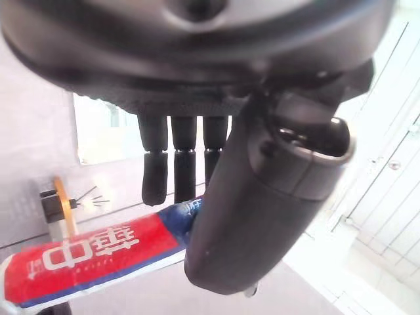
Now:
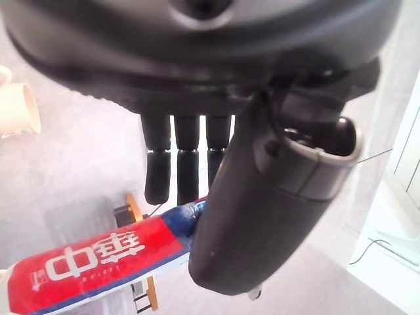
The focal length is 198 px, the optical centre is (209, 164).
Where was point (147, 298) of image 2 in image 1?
hidden
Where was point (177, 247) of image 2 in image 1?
moved
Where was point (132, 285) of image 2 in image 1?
hidden
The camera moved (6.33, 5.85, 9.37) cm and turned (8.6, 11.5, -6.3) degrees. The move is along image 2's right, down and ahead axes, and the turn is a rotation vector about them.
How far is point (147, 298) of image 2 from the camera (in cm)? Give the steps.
In image 1: hidden, so can't triangulate
Depth by eye ≈ 85.5 cm
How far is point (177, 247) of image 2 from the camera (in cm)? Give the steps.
In image 1: it moved, so can't triangulate
Depth by eye ≈ 7.2 cm
